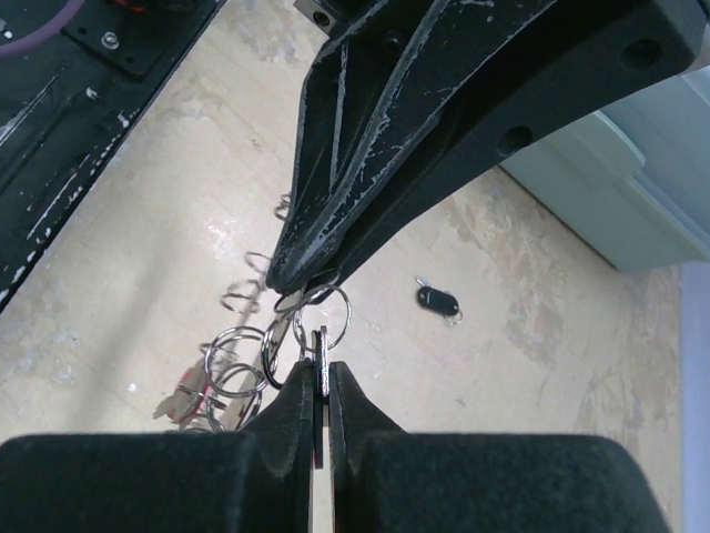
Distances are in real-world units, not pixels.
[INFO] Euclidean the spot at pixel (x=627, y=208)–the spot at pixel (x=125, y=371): 529 millimetres
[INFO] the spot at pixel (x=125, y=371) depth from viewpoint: 327 millimetres
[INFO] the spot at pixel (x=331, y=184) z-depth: 146 millimetres
